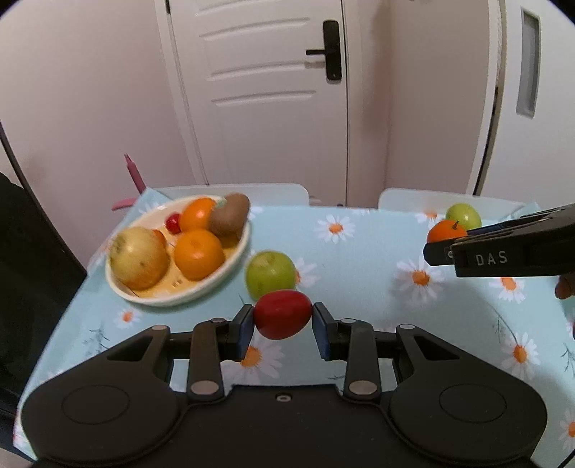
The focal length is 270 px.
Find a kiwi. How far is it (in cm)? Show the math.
Pixel: (228, 216)
Edges: (213, 208), (245, 221)
Size in the image = √((245 − 213)² + (221 − 208)²) = 35 px
Real size ≈ 4.1 cm
Depth = focal length × real size ÷ size in the image = 270 × 4.1 ÷ 35 = 31.6 cm
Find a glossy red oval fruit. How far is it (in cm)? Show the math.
Pixel: (282, 312)
Edges: (279, 290), (286, 337)
Size in the image = √((286 − 279)² + (337 − 290)²) = 48 px
Real size ≈ 2.7 cm
Depth = focal length × real size ÷ size in the image = 270 × 2.7 ÷ 48 = 15.2 cm
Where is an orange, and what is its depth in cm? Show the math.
Pixel: (198, 252)
Edges: (178, 268), (217, 237)
Size in the image = √((217 − 178)² + (268 − 237)²) = 50 px
Real size ≈ 5.6 cm
Depth = focal length × real size ÷ size in the image = 270 × 5.6 ÷ 50 = 30.2 cm
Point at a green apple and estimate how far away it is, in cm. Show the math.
Pixel: (270, 270)
Edges: (245, 279), (293, 264)
Size in the image = √((293 − 245)² + (279 − 264)²) = 50 px
Real size ≈ 5.0 cm
Depth = focal length × real size ÷ size in the image = 270 × 5.0 ÷ 50 = 27.0 cm
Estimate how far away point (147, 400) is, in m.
0.05
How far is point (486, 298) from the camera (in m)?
0.25
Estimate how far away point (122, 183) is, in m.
0.88
